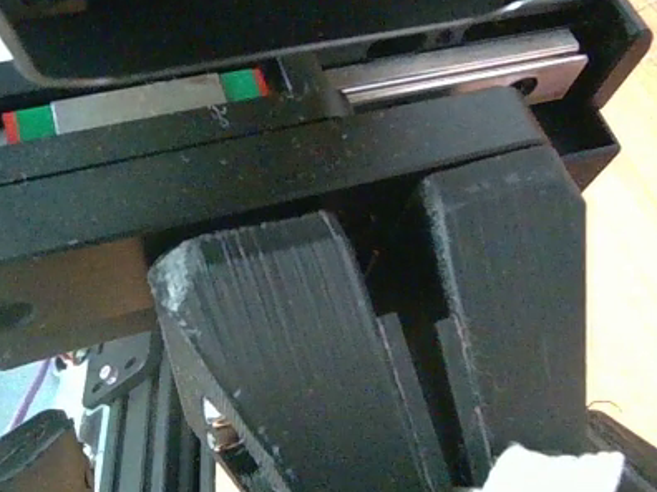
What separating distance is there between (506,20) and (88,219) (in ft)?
0.201

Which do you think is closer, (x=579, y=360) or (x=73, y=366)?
(x=579, y=360)

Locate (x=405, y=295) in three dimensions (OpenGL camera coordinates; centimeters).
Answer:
(0.9, -0.6, -8.0)

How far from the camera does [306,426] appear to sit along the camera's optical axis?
0.063 metres

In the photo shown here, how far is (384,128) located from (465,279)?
19mm

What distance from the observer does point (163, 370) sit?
0.390 metres

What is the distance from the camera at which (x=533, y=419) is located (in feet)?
0.228

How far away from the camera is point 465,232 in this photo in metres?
0.069

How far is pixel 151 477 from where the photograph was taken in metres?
0.350

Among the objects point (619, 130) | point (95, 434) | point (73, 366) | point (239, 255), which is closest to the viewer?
point (239, 255)

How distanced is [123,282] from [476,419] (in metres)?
0.041

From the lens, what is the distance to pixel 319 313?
0.212 feet

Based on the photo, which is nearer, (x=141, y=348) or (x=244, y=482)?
(x=244, y=482)

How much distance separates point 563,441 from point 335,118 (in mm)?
43

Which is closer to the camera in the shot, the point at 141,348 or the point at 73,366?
the point at 141,348

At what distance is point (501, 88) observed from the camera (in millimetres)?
79

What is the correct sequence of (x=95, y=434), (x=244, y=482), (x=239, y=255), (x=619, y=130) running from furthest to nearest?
(x=95, y=434), (x=619, y=130), (x=244, y=482), (x=239, y=255)

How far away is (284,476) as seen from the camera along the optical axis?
0.206 feet

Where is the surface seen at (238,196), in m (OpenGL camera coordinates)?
(-0.009, 0.005, -0.067)

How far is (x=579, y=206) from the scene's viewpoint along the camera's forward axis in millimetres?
74

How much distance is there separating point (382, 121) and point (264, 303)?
0.026 meters

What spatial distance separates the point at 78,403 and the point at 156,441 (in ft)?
0.363

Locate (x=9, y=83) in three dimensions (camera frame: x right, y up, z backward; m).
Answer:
(-0.036, 0.018, -0.071)
